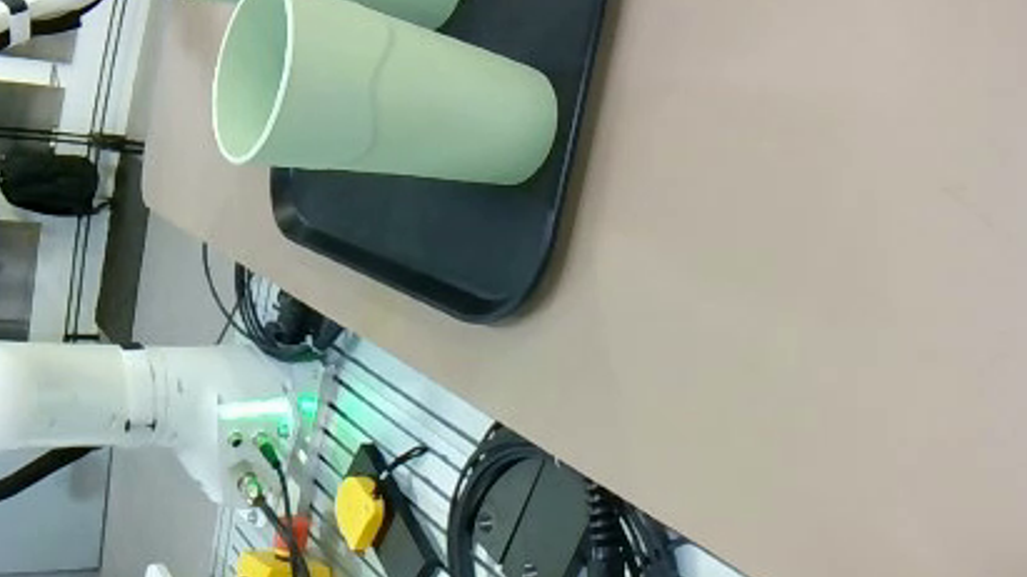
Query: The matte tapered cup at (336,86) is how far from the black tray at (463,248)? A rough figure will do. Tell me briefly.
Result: I get 17 cm.
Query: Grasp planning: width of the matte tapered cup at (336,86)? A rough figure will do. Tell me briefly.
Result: Best guess: 7 cm.
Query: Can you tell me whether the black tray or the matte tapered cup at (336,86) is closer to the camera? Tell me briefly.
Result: The matte tapered cup, it seems.
